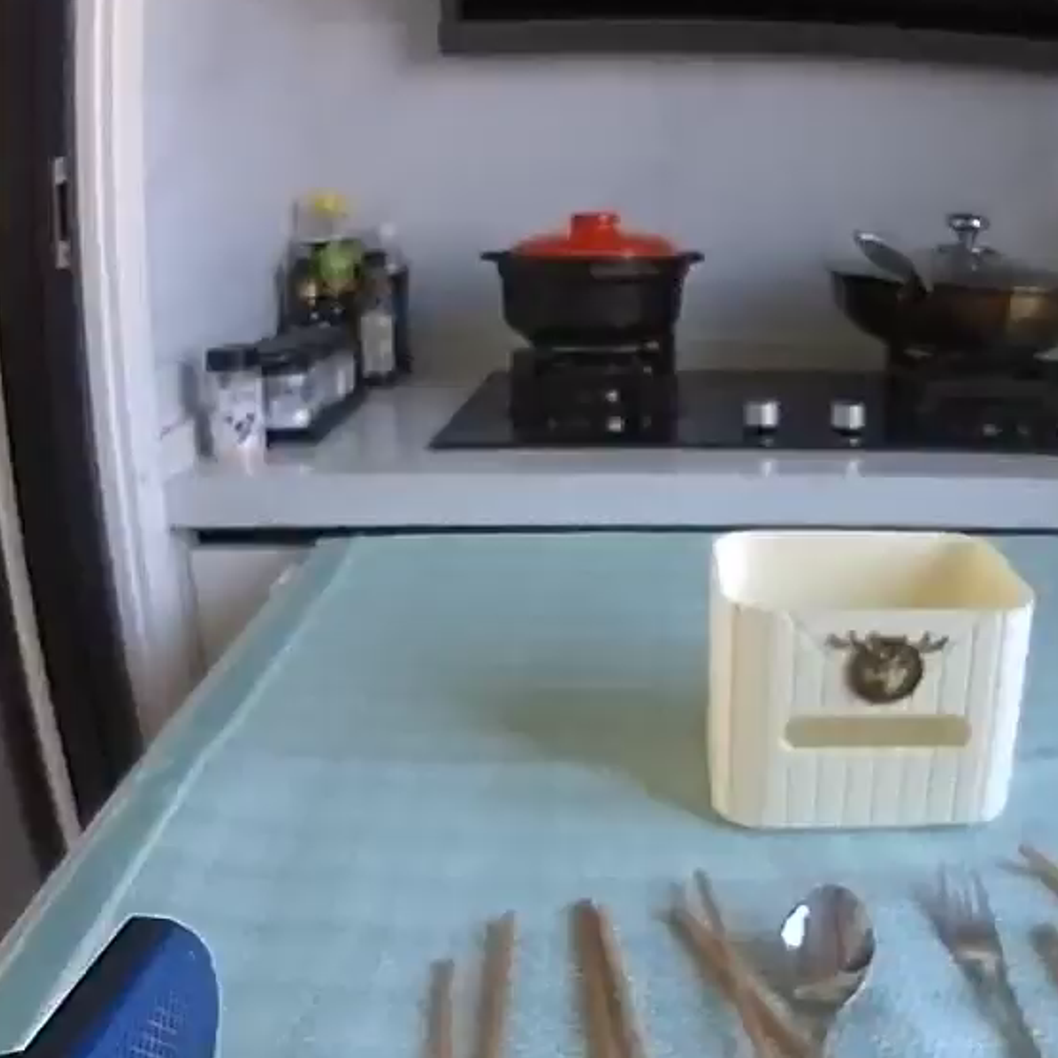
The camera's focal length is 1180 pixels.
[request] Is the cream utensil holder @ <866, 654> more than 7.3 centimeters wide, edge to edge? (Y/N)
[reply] Y
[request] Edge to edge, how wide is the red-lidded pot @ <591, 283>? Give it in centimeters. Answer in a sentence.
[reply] I'd say 20.1 centimeters.
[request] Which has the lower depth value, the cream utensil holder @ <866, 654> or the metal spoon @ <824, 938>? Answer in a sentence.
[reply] That would be the metal spoon.
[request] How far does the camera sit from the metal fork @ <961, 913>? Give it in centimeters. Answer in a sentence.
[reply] It's about 53.8 centimeters away.
